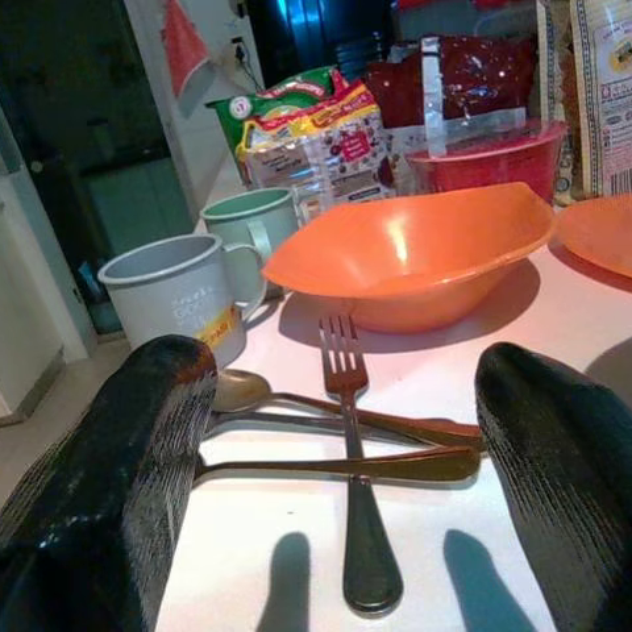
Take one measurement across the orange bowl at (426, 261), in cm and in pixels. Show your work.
Physical size ≈ 14.4 cm
Edges: (273, 281), (536, 248)
Size in pixels = √((536 − 273)² + (281 − 248)²) = 265 px
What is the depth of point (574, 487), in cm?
6.8
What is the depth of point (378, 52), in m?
0.571
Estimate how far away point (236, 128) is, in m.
0.574
